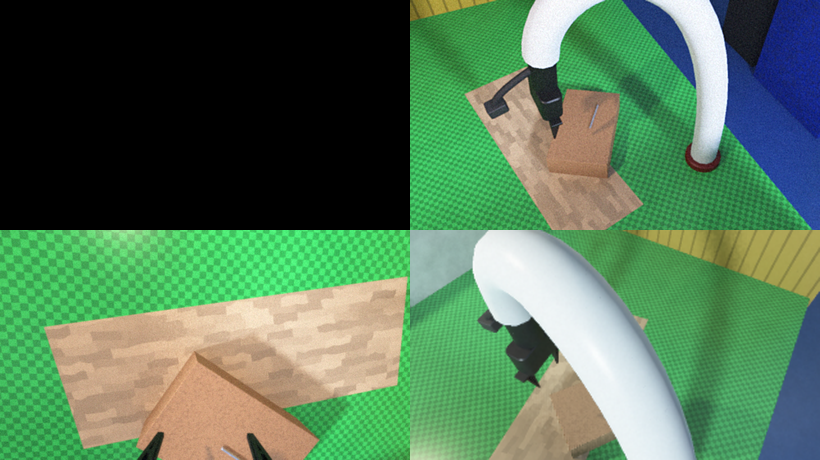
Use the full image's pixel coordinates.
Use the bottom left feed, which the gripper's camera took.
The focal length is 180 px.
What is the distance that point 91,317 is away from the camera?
268 mm

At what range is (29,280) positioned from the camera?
0.818 ft

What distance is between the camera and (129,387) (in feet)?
0.97

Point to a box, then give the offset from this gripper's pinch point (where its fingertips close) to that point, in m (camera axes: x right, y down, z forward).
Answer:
(221,419), offset (0.023, 0.042, 0.128)

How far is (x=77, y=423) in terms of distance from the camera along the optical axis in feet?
0.97

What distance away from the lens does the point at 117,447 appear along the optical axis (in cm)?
31.4

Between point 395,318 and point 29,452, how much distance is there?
68.0 cm

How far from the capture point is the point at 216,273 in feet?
0.92

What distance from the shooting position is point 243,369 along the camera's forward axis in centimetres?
31.5

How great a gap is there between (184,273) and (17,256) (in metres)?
0.22

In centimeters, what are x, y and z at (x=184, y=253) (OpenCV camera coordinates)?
(-3.0, -13.6, 26.7)

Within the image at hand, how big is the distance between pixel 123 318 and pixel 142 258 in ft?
0.30

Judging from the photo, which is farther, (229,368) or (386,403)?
(386,403)

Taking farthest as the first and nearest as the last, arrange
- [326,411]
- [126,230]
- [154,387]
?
[326,411] → [154,387] → [126,230]

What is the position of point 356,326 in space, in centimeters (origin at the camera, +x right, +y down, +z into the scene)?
(27.4, -3.4, 32.7)

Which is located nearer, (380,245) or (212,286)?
(212,286)

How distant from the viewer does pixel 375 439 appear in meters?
0.39

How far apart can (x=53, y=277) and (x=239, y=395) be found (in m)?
0.31
